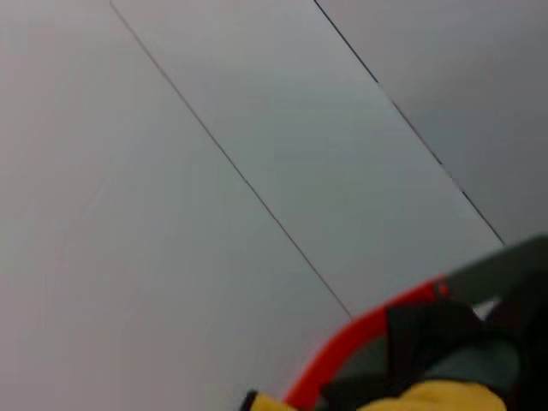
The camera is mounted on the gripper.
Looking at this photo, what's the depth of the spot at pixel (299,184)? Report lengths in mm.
619 mm.
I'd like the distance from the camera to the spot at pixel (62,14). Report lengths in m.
0.544 m.
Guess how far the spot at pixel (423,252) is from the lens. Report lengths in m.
0.687 m.
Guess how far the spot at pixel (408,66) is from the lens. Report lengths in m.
0.860 m.
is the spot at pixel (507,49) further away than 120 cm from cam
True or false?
False.
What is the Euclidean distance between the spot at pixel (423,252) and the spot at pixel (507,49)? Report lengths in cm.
33.8 cm.
